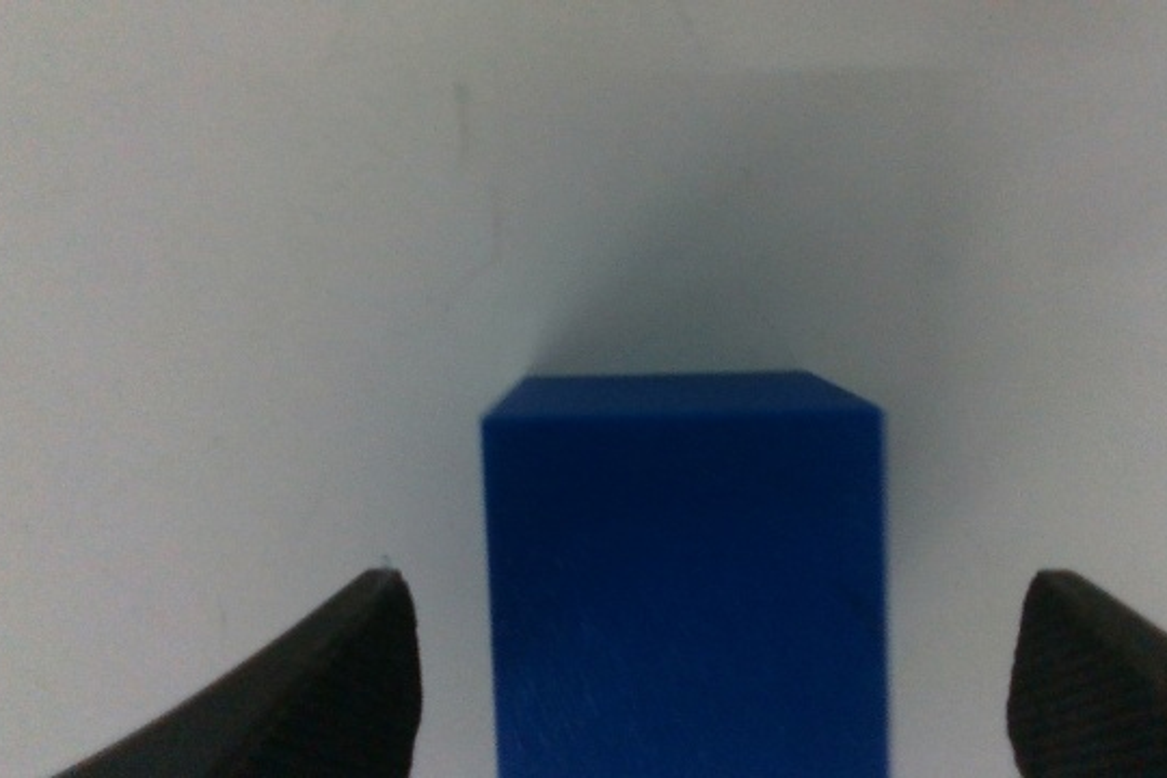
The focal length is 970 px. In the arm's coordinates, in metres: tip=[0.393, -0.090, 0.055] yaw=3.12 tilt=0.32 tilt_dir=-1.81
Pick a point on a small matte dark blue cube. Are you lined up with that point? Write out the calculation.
Small matte dark blue cube: at (686, 573)
Where the gripper would land: (709, 657)
Offset right in the picture ≈ -0.003 m
Offset up in the picture ≈ 0.011 m
Picture right, in the arm's axes = (cos(yaw), sin(yaw)) = (cos(3.12), sin(3.12)) = (-1.000, 0.022)
Picture up, in the arm's axes = (-sin(yaw), cos(yaw)) = (-0.022, -1.000)
Move = offset right * picture right + offset up * picture up = -0.003 * (-1.000, 0.022) + 0.011 * (-0.022, -1.000) = (0.003, -0.011) m
Target = tip + move = (0.393, -0.090) + (0.003, -0.011) = (0.396, -0.101) m
Length of the move = sqrt(0.003^2 + (-0.011)^2) = 0.011 m
Lined up (within 0.02 m)? 0.011 < 0.02, so yes
